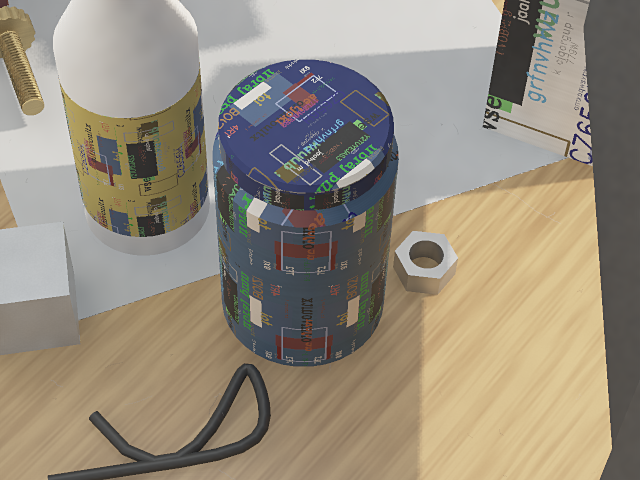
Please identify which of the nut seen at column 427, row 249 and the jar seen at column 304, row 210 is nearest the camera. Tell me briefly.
The closer one is the jar.

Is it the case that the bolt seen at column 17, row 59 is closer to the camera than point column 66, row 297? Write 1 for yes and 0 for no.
0

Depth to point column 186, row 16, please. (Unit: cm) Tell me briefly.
Approximately 58.2 cm.

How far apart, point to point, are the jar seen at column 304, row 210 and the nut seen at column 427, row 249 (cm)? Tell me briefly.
13.7 cm

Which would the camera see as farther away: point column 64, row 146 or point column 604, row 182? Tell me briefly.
Point column 64, row 146 is the more distant one.

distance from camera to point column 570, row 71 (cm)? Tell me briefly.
Roughly 65.4 cm from the viewpoint.

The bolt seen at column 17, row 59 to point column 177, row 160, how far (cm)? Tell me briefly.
About 14.1 cm, straight-line.

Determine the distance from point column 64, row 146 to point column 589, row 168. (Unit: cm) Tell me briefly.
Around 26.4 cm.

